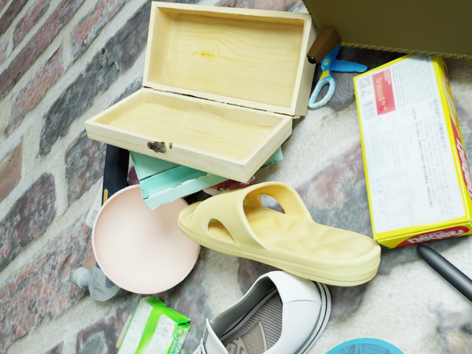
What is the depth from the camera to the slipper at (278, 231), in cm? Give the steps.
Opposite edges: (186, 206), (379, 266)
Actual size across the view ≈ 23.1 cm
Size in the image = √((379 - 186)² + (266 - 206)²) = 202 px
Focal length ≈ 470 px
Depth = focal length · actual size / size in the image = 470 · 23.1 / 202 = 53.7 cm
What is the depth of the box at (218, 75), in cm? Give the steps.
Opposite edges: (89, 137), (310, 18)
Actual size across the view ≈ 33.4 cm
Size in the image = √((310 - 89)² + (137 - 18)²) = 251 px
Depth = focal length · actual size / size in the image = 470 · 33.4 / 251 = 62.5 cm
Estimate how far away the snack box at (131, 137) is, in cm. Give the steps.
Opposite edges: (163, 92), (102, 206)
Actual size across the view ≈ 23.4 cm
Size in the image = √((163 - 102)² + (206 - 92)²) = 129 px
Depth = focal length · actual size / size in the image = 470 · 23.4 / 129 = 85.3 cm
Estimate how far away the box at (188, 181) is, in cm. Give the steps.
Opposite edges: (131, 161), (283, 157)
Actual size across the view ≈ 20.6 cm
Size in the image = √((283 - 131)² + (161 - 157)²) = 152 px
Depth = focal length · actual size / size in the image = 470 · 20.6 / 152 = 63.7 cm
